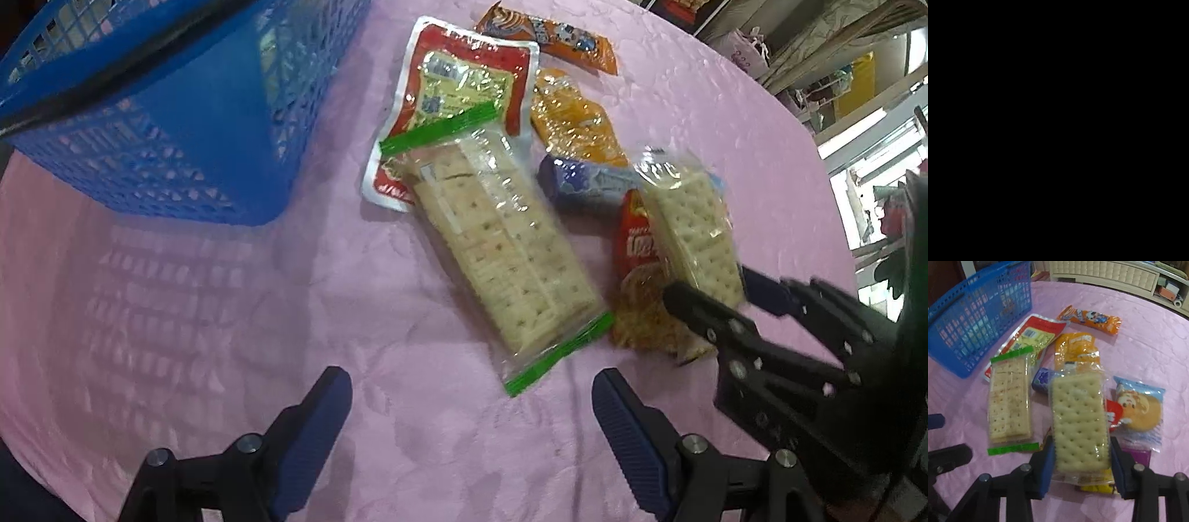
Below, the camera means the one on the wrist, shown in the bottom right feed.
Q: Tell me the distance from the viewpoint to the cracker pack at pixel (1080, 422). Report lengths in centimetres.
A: Roughly 10.1 cm.
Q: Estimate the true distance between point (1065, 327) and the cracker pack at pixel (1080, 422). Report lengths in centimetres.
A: 15.8 cm or so.
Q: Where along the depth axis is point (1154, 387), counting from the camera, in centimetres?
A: Depth: 13.6 cm.
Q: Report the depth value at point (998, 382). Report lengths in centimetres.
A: Point (998, 382) sits about 17.1 cm away.
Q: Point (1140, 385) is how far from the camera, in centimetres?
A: Maybe 13.8 cm.
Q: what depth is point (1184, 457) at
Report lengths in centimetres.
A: Depth: 10.6 cm.
